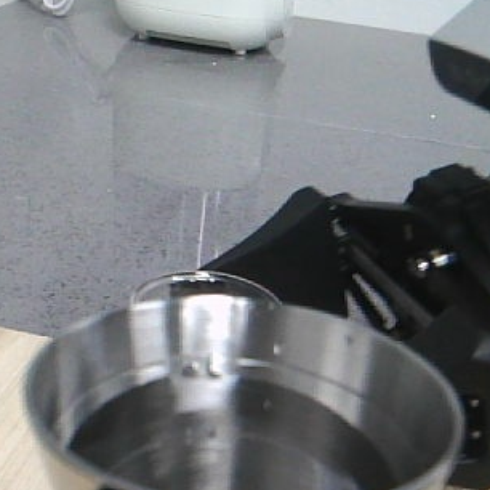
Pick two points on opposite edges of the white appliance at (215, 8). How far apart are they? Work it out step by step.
Actual size: about 20.6 cm
Opposite edges: (117, 8), (292, 8)
Size in the image = 292 - 117 = 175 px
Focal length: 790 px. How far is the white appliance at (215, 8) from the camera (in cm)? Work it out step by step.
Depth = focal length * actual size / size in the image = 790 * 20.6 / 175 = 93.0 cm
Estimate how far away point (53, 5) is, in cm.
100.8
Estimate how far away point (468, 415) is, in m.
0.223
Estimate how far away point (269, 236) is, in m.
0.291
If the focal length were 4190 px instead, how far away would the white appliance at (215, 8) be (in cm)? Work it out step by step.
Depth = focal length * actual size / size in the image = 4190 * 20.6 / 175 = 493.2 cm
